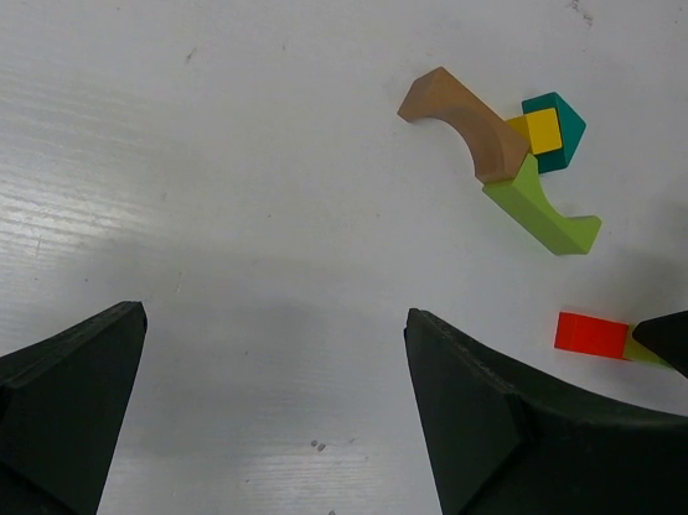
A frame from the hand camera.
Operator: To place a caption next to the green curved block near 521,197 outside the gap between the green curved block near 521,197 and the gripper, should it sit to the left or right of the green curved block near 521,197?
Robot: right
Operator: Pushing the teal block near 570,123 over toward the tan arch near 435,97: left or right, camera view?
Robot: left
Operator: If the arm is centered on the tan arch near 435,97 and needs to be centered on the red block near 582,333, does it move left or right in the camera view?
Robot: right
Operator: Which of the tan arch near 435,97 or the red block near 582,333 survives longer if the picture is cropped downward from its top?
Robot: the red block
